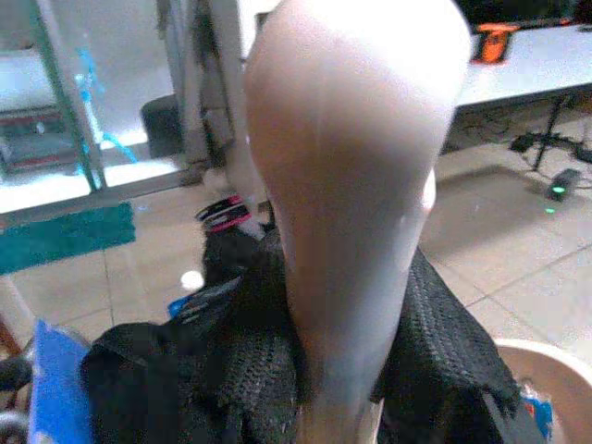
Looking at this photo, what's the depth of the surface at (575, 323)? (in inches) Somewhere near 39.5 inches.
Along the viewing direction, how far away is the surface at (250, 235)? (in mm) 936 millimeters from the camera.
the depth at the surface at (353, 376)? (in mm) About 63 millimeters from the camera.
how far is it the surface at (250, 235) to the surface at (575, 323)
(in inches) About 35.4 inches.
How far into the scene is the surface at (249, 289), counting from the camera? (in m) Looks like 0.067 meters.
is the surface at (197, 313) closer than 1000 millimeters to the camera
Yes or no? yes
